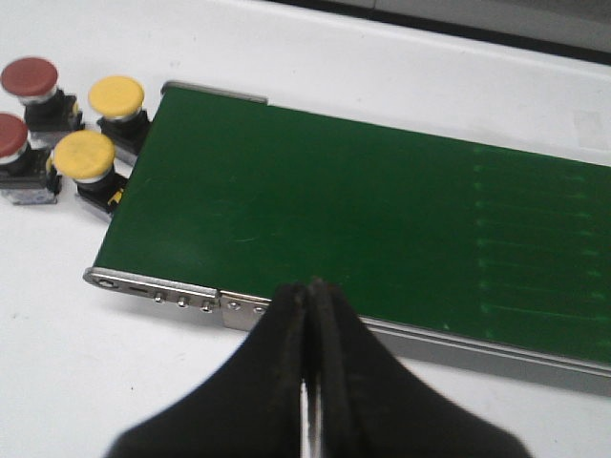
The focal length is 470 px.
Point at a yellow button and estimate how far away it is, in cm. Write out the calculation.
Pixel: (117, 95)
Endpoints: (89, 96), (143, 96)
Size in pixels = 143 − 89 = 54 px
True size ≈ 3.7 cm
Distance from the camera = focal length × true size ÷ size in pixels = 470 × 3.7 ÷ 54 = 32.2 cm
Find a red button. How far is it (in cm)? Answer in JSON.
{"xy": [31, 76], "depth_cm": 33.8}
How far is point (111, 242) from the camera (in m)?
0.288
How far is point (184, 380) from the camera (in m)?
0.321
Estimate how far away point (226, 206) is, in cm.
30.8
